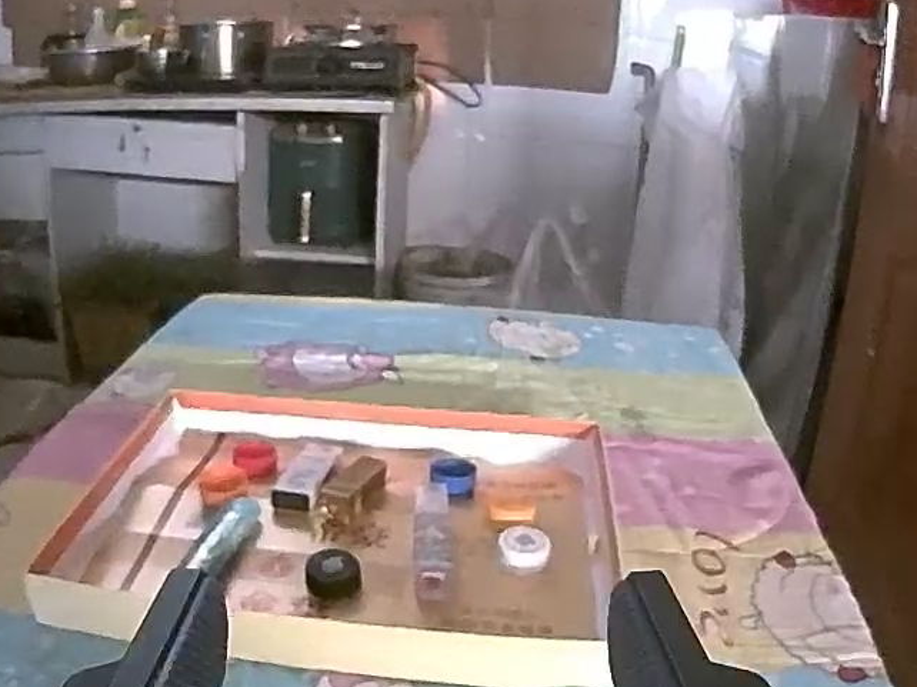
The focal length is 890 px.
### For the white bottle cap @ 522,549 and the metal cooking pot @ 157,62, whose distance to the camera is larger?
metal cooking pot

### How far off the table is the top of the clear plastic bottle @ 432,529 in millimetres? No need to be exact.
24

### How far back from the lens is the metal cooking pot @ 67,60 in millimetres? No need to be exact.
1955

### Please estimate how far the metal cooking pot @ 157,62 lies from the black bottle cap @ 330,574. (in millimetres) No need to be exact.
1732

